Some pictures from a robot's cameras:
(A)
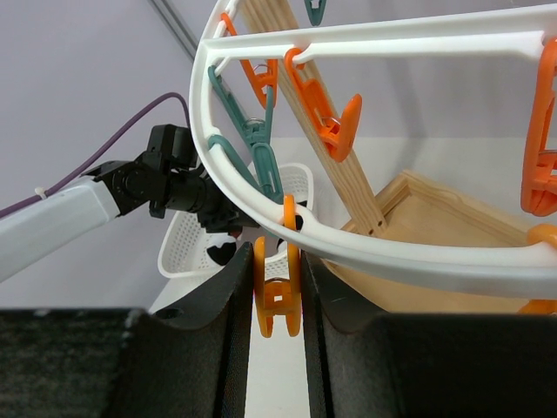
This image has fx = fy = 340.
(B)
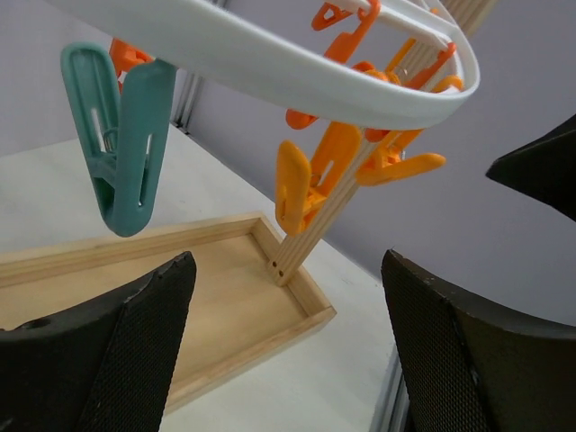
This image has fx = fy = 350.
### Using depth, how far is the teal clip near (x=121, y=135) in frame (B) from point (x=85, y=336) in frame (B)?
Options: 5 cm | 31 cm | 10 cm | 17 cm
5 cm

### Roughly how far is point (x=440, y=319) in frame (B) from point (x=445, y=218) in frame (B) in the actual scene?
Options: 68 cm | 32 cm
68 cm

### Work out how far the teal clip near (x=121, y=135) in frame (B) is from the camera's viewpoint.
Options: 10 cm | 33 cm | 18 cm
10 cm

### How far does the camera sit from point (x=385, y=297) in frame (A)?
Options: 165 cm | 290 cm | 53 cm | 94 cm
53 cm

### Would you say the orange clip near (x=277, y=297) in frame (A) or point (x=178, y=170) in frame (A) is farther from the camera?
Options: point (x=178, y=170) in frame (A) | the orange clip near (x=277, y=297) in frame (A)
point (x=178, y=170) in frame (A)

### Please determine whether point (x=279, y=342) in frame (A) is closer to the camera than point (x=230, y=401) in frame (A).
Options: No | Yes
No

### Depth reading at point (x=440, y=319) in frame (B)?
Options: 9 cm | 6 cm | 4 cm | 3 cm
9 cm

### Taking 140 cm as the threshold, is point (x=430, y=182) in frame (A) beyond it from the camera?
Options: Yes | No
No

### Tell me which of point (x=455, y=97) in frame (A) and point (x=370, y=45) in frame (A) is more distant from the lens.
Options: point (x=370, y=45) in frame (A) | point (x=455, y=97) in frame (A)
point (x=455, y=97) in frame (A)

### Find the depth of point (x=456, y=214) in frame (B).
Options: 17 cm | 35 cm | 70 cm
70 cm

